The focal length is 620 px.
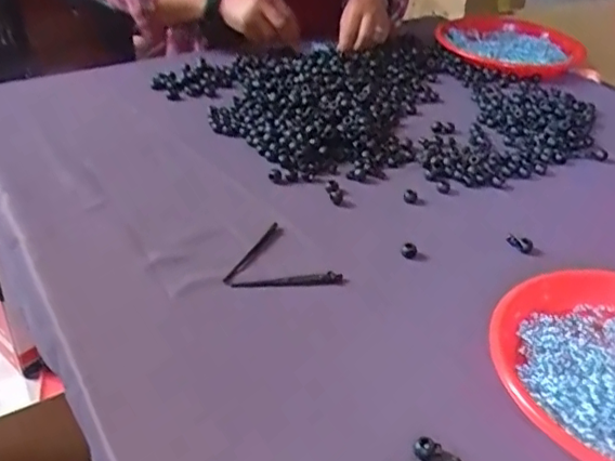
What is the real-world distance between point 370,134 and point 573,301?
0.332 m

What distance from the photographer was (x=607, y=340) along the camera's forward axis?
0.525 meters

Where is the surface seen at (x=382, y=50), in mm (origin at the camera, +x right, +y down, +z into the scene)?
(123, -295, 1018)

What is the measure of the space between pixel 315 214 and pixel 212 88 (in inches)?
14.25

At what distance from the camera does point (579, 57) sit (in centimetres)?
106.3

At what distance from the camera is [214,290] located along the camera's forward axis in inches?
22.59

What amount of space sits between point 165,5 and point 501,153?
0.585 meters

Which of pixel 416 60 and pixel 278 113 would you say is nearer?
pixel 278 113

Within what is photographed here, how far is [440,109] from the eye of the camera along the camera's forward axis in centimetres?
90.8

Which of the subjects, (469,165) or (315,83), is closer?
(469,165)

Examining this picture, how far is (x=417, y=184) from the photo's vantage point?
28.57 inches

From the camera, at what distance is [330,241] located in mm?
636

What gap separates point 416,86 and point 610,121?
0.278m

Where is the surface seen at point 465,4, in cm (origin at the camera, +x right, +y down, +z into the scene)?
(55.9, -80.0, 220.3)

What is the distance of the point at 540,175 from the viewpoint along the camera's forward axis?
2.477 ft

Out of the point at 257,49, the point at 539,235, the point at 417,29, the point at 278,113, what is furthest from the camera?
the point at 417,29

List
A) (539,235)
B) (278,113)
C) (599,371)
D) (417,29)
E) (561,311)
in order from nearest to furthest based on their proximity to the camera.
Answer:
(599,371), (561,311), (539,235), (278,113), (417,29)

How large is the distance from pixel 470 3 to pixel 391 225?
5.885 ft

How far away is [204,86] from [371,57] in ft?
0.878

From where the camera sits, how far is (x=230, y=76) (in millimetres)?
969

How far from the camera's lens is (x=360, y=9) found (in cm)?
99.6

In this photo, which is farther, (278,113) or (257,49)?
(257,49)

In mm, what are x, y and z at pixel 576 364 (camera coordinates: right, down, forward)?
(214, 107, 495)
